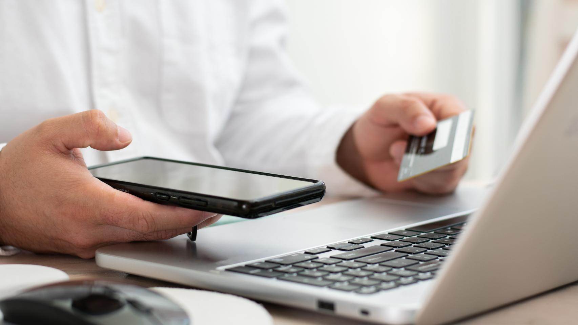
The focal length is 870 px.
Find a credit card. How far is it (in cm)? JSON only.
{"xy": [437, 146], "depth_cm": 74.6}
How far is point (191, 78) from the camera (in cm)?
101.3
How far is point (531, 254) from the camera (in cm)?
49.4
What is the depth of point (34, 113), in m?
0.858
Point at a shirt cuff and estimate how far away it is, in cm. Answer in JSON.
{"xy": [328, 153], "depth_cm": 94.2}
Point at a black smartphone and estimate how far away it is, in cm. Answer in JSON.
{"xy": [210, 186], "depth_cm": 58.3}
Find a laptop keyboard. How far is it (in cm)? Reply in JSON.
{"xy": [367, 260], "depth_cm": 53.6}
